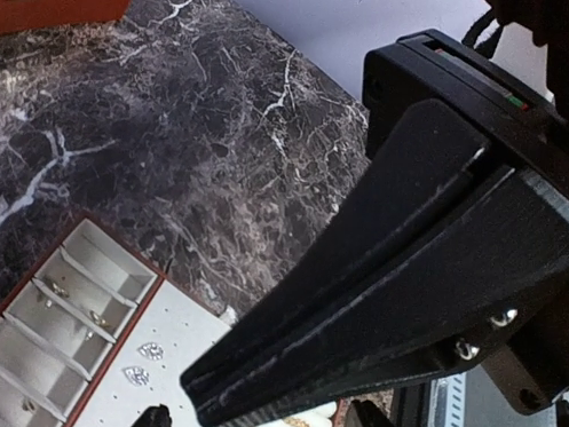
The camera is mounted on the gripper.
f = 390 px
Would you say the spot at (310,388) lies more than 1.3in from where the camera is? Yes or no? Yes.
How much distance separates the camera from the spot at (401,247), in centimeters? It's about 6.9cm away.
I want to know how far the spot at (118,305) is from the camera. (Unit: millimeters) The depth is 193mm.
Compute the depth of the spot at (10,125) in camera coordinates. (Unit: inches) Looks like 8.5in.
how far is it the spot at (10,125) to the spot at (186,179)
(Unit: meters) I'd say 0.138m.
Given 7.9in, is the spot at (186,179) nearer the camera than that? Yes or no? No.
